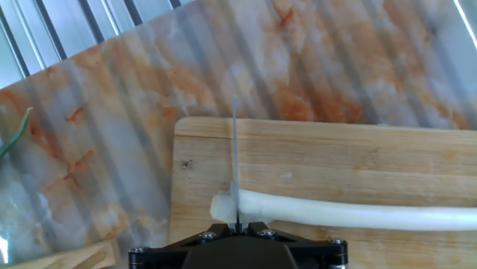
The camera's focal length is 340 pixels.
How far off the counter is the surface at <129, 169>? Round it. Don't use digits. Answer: zero centimetres
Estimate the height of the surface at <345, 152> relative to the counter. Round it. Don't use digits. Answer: two centimetres
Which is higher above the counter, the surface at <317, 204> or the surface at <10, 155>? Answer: the surface at <317, 204>
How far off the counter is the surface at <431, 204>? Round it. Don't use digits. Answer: two centimetres
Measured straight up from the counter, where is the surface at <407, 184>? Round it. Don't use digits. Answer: two centimetres
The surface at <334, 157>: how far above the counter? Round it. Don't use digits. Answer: two centimetres
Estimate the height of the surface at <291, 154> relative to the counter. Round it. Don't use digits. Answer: two centimetres
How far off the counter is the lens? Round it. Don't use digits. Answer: thirty-one centimetres
